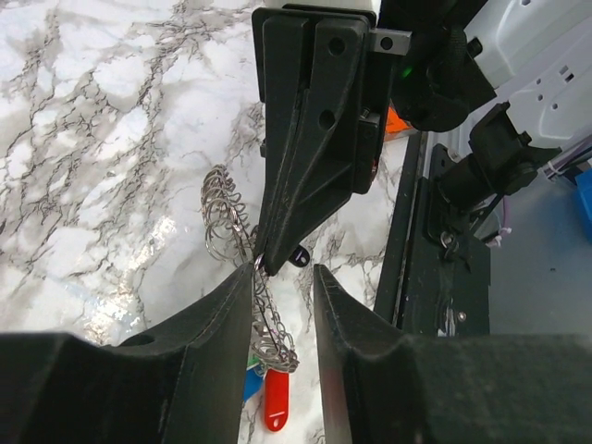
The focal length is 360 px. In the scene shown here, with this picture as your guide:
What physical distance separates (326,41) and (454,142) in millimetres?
513

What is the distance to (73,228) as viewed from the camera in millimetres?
272

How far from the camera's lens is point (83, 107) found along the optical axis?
0.323 m

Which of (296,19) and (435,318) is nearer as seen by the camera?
(296,19)

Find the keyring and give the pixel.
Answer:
[222, 217]

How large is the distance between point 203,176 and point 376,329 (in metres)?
0.298

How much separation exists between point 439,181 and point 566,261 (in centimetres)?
28.5

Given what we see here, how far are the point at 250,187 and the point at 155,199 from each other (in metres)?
0.094

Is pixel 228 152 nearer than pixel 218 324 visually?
No

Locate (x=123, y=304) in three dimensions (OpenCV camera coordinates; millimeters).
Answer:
(-128, 57, 263)

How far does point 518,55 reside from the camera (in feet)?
0.857

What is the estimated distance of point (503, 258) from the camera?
1.686 ft

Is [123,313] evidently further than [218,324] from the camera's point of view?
Yes

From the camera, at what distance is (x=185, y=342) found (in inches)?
2.83

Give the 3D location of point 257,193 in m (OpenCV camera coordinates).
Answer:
(-0.042, -0.033, 0.369)

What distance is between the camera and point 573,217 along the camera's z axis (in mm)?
684

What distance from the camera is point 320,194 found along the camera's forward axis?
0.213 metres

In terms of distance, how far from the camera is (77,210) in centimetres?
27.9
